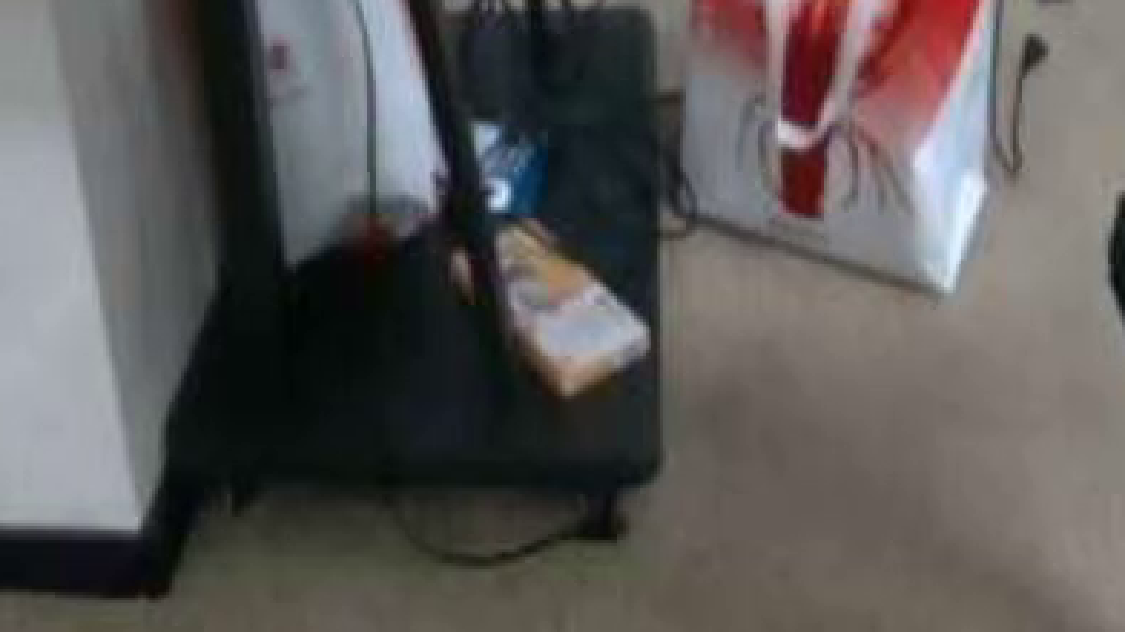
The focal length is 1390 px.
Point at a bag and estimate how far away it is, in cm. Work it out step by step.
Position in the image: (836, 139)
Opposite edges: (688, 88), (989, 96)
Apparent size = √((989 - 688)² + (96 - 88)²) = 301 px
True size ≈ 28.5 cm
Distance from the camera = focal length × true size / apparent size = 1390 × 28.5 / 301 = 131.6 cm
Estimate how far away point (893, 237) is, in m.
1.349
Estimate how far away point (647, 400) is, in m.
1.152
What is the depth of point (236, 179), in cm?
113.0
